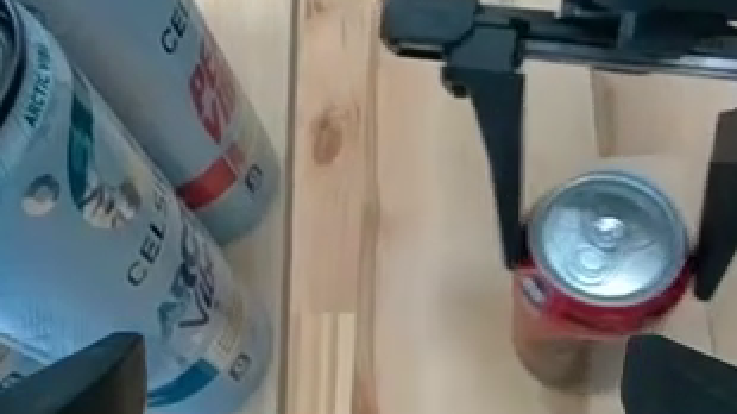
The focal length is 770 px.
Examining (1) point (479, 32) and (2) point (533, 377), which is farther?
(2) point (533, 377)

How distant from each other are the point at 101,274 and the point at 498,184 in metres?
0.163

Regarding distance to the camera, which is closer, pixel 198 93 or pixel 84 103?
pixel 84 103

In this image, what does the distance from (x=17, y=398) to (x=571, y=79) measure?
16.68 inches

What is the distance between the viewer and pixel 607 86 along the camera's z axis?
456mm

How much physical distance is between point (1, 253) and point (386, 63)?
37.6 cm

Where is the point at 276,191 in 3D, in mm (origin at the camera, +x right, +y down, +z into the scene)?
(-35, -6, 290)

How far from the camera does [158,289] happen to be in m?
0.178

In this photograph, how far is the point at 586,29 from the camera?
0.274 m

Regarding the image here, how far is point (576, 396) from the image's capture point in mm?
381

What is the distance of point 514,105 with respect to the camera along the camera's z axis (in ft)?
0.887

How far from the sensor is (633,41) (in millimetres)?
269

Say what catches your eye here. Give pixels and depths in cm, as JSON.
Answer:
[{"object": "cola can", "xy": [605, 281], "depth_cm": 26.3}]

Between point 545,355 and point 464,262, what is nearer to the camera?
point 545,355

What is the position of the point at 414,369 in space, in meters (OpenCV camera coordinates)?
(0.023, 0.085, 0.398)

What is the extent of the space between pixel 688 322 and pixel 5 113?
0.351m

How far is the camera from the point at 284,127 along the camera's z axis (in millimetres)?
302

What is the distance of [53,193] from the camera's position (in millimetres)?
136
